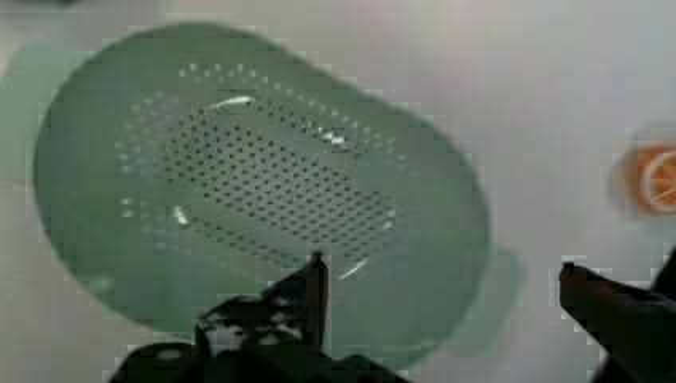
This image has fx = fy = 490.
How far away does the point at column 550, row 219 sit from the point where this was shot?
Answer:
35 centimetres
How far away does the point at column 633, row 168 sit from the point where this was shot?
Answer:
34 centimetres
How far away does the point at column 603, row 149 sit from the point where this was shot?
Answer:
35 centimetres
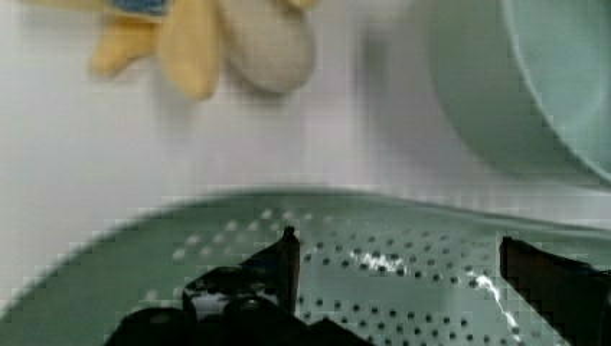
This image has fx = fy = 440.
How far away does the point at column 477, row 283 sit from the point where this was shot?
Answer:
21 centimetres
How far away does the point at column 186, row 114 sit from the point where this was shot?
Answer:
21 centimetres
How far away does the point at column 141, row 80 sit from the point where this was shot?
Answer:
21 centimetres
